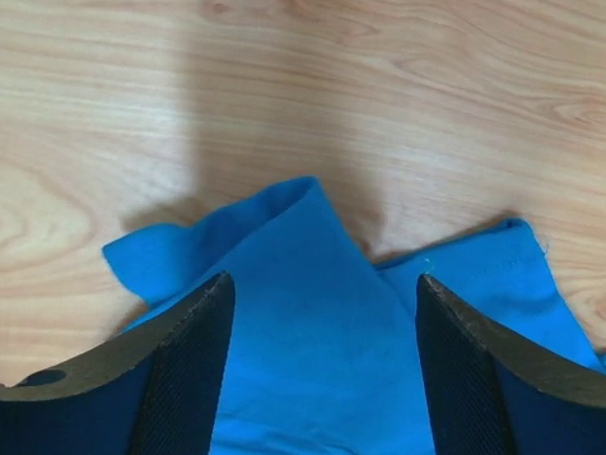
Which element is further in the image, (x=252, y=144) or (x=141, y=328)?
(x=252, y=144)

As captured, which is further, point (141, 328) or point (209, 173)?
point (209, 173)

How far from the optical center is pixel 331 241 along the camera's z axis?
16.1cm

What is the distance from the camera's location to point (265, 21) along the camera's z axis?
14.3cm

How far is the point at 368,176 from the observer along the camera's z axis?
0.162m

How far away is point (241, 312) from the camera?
6.74 inches

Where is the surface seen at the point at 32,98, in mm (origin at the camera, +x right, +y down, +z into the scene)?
(-79, -38, 148)

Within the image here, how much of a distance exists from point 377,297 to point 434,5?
9.5 centimetres

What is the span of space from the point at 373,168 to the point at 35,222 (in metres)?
0.110

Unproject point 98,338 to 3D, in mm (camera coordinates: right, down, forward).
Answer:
(-73, 40, 181)

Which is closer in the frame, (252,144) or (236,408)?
(252,144)

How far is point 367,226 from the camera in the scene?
16.9cm

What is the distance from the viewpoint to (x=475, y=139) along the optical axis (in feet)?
0.520

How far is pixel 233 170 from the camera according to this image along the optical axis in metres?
0.159

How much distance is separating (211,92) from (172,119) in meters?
0.015

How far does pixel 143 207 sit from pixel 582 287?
161 millimetres

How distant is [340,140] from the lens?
157 mm

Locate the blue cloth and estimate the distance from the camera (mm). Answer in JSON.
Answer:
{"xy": [318, 358], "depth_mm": 180}
